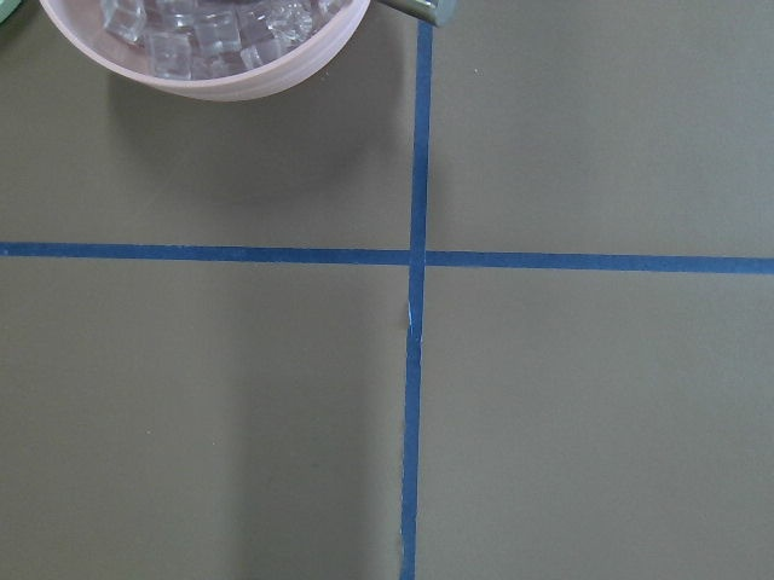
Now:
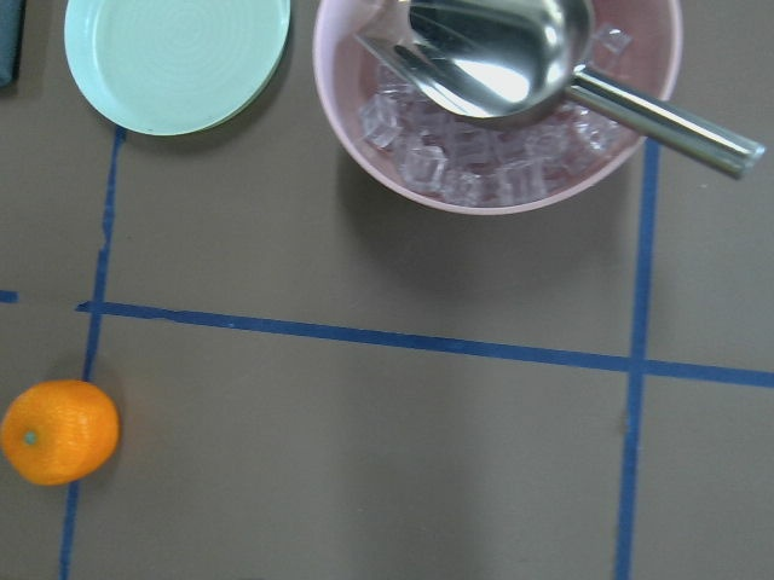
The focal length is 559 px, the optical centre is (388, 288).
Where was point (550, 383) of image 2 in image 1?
[335, 284]
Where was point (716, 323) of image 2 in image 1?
[492, 209]
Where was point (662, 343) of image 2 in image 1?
[440, 234]
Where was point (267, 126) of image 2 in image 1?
[32, 37]
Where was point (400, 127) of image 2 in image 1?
[145, 15]
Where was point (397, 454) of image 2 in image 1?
[185, 371]
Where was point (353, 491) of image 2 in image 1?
[143, 413]
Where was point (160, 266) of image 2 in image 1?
out of view
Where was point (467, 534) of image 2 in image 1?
[260, 445]
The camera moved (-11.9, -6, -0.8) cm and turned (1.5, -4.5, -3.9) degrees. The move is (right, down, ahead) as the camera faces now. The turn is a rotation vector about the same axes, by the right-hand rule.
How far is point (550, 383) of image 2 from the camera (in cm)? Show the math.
Match in image 1: (335, 284)
Lens distortion: small
With the camera's turn undone = (335, 284) rotated by (-1.5, 4.5, 3.9) degrees = (379, 297)
Shift in x = 379 - 550 = -171 px
Pixels from centre = 379 - 388 = -9 px
Depth = (focal length · move right - pixels from centre · move ahead) / shift = (559 · (-11.9) - (-9) · (-0.8)) / (-171) = (-6652.1 - 7.2) / (-171) = -6659.3 / (-171) = 38.9 cm
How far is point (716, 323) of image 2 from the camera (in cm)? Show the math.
Match in image 1: (492, 209)
Lens distortion: small
With the camera's turn undone = (492, 209) rotated by (-1.5, 4.5, 3.9) degrees = (543, 231)
Shift in x = 543 - 716 = -173 px
Pixels from centre = 543 - 388 = 155 px
Depth = (focal length · move right - pixels from centre · move ahead) / shift = (559 · (-11.9) - 155 · (-0.8)) / (-173) = (-6652.1 - (-124)) / (-173) = -6528.1 / (-173) = 37.7 cm
